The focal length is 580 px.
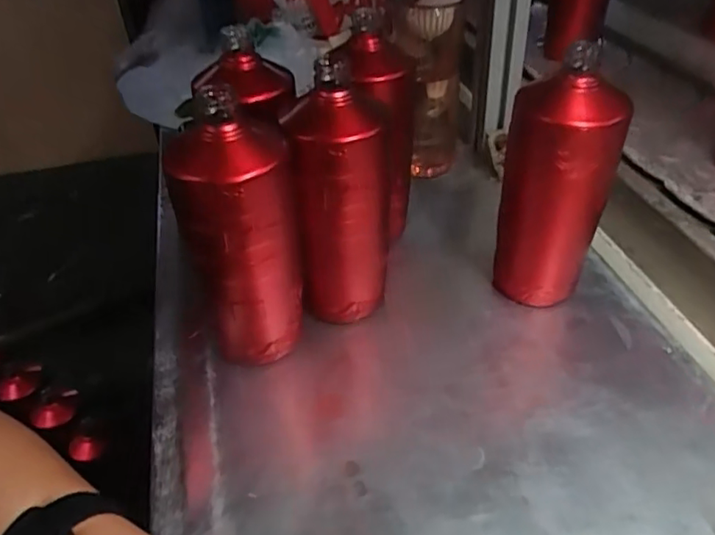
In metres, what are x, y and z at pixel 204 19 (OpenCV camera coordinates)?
(-0.214, -0.348, 0.812)

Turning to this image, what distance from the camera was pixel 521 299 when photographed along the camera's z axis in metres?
0.505

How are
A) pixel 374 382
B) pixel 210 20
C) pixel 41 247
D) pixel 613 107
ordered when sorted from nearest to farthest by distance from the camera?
pixel 613 107, pixel 374 382, pixel 210 20, pixel 41 247

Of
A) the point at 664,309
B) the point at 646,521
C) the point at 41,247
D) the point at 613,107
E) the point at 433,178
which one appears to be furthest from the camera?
the point at 41,247

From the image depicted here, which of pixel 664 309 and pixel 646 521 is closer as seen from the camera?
pixel 646 521

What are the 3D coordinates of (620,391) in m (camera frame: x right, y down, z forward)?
(0.198, 0.093, 0.436)

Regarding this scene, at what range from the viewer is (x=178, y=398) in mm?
438

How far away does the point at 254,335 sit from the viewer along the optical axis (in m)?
0.435

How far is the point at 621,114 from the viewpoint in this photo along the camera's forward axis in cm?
41.5

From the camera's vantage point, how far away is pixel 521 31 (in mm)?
630

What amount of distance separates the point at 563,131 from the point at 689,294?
241 millimetres

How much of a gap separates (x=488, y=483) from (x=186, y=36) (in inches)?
30.97

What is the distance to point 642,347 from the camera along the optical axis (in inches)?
18.33

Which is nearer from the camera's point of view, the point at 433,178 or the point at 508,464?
the point at 508,464

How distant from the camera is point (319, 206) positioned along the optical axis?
1.306 ft

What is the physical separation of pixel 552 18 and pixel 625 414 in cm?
64.1

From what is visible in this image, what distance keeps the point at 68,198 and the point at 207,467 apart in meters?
1.446

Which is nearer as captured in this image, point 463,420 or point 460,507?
point 460,507

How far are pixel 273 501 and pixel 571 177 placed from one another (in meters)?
0.301

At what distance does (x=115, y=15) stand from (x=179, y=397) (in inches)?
60.82

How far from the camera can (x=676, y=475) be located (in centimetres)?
38.8

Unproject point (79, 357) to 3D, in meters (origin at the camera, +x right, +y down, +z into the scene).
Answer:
(-0.688, 0.223, 1.433)

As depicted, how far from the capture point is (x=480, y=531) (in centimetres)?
35.9
